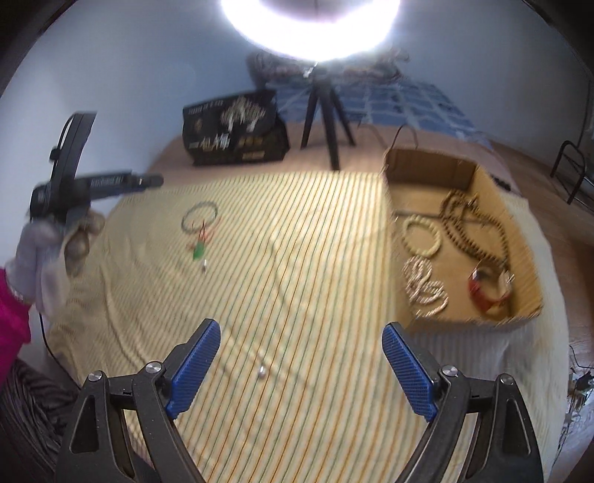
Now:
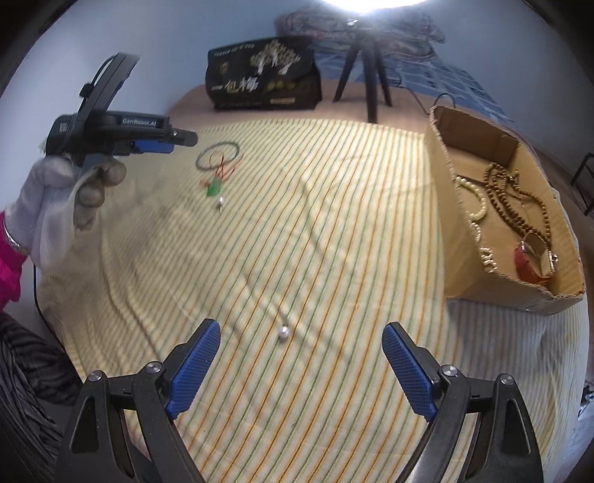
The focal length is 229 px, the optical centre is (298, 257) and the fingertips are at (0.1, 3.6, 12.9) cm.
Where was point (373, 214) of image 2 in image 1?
[331, 266]
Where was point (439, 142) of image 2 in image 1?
[387, 191]
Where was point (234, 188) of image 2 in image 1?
[215, 250]
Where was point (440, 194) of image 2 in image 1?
[392, 238]
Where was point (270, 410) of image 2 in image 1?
[256, 430]
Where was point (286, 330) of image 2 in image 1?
[263, 369]
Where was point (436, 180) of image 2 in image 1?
[390, 224]
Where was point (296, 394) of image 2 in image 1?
[274, 416]
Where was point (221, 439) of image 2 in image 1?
[221, 455]
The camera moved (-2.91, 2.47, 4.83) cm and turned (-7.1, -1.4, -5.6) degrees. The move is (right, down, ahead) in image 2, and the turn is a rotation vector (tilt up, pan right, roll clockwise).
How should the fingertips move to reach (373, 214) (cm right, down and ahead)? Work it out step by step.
In image 1: (331, 266)
Lens distortion: too large to triangulate
Depth ≈ 21.3 cm
Right of the camera ≈ 7.3 cm
Down from the camera ≈ -4.3 cm
Offset = (right, down, depth) - fingertips = (7.3, -4.3, 21.3) - (0.1, 3.6, 12.9) = (7.2, -7.9, 8.4) cm
If I closed now, would that point be between the fingertips? no
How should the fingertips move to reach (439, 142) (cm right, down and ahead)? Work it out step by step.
In image 1: (387, 191)
Lens distortion: too large to triangulate
Depth ≈ 17.7 cm
Right of the camera ≈ 14.1 cm
Down from the camera ≈ -11.6 cm
Offset = (right, down, depth) - fingertips = (14.1, -11.6, 17.7) - (0.1, 3.6, 12.9) = (14.0, -15.2, 4.8) cm
If I closed now, would that point be between the fingertips? no
